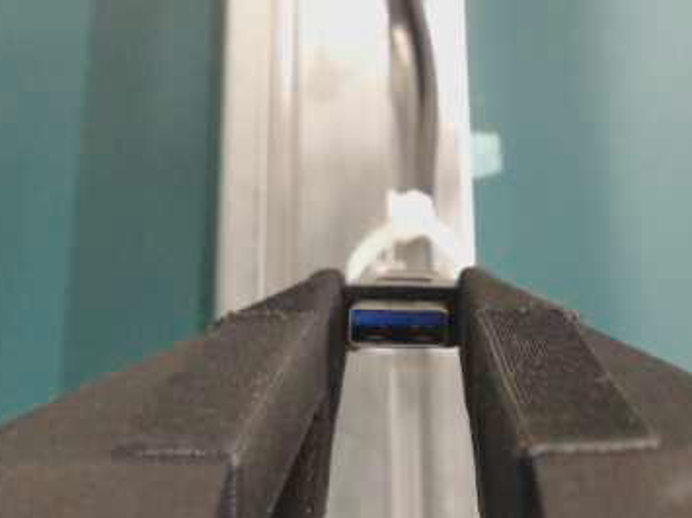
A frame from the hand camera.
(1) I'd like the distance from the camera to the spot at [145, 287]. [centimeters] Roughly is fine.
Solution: That's 32 centimeters.
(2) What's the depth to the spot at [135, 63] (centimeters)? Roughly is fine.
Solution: Looks like 34 centimeters.
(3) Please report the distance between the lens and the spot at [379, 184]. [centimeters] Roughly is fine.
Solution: The depth is 30 centimeters.
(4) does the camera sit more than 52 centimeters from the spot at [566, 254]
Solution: no
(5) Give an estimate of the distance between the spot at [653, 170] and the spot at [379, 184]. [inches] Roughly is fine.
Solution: Just about 3 inches.
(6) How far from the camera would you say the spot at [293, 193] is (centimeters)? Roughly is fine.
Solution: That's 30 centimeters.
